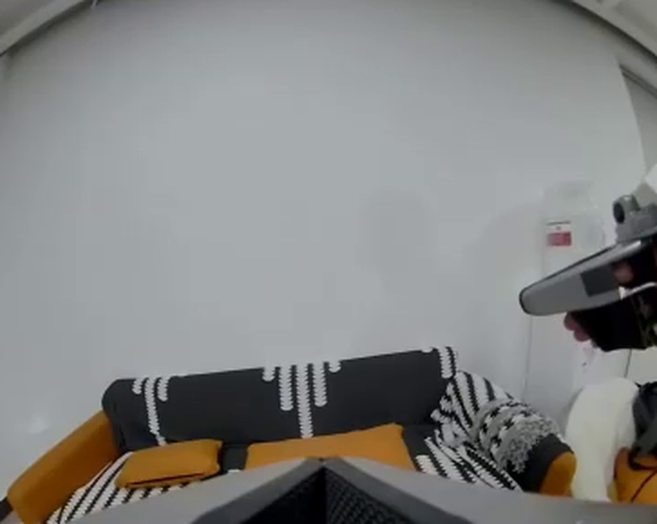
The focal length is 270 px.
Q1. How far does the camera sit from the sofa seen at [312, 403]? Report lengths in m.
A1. 0.903 m.

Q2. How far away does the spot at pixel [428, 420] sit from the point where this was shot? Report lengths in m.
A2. 0.914 m.

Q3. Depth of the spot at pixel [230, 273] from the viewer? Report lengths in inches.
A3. 38.5 in.

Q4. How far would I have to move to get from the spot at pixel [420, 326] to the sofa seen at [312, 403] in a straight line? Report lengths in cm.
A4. 52.4 cm.

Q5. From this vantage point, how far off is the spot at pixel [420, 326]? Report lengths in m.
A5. 1.038 m.

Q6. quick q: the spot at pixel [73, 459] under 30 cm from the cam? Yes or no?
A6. No.

